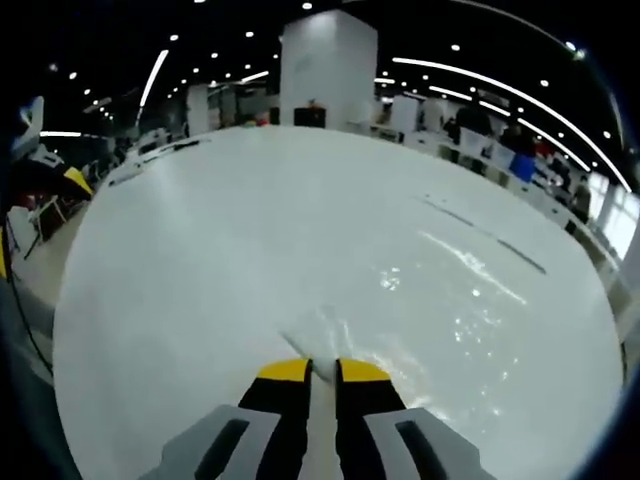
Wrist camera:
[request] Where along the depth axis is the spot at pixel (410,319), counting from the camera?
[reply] 152 millimetres
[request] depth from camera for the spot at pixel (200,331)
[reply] 132 millimetres
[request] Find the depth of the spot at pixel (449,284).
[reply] 182 millimetres
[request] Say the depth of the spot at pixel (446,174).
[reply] 536 millimetres
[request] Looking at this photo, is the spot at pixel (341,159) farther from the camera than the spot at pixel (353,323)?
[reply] yes
